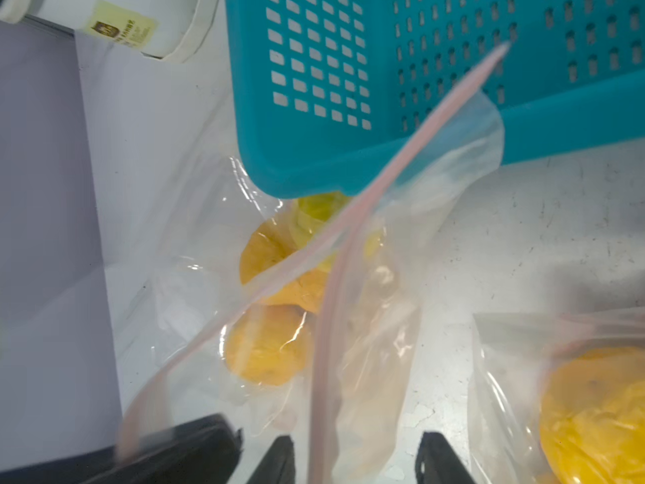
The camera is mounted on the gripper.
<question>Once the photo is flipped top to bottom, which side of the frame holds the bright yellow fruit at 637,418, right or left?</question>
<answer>right</answer>
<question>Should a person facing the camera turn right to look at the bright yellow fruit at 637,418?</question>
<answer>no</answer>
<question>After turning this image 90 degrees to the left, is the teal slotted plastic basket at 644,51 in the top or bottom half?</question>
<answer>top</answer>
